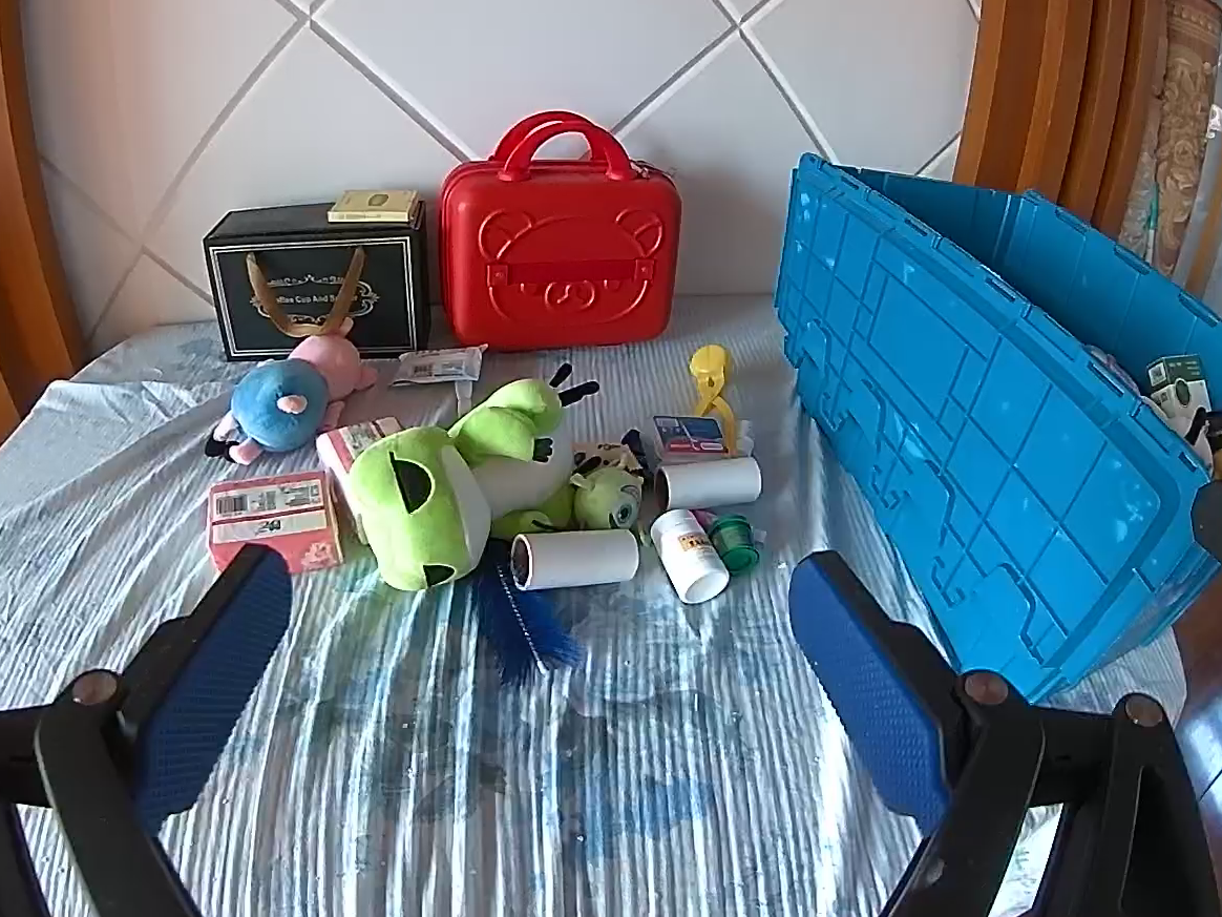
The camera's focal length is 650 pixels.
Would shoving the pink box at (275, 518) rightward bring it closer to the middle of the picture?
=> Yes.
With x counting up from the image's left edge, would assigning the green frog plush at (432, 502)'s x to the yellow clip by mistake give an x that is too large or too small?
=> Too small.
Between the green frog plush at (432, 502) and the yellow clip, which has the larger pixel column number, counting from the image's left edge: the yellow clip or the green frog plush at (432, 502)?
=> The yellow clip.
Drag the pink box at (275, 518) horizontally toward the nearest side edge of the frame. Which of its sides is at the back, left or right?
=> Right.
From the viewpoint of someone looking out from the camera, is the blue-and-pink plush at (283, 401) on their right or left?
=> Left.
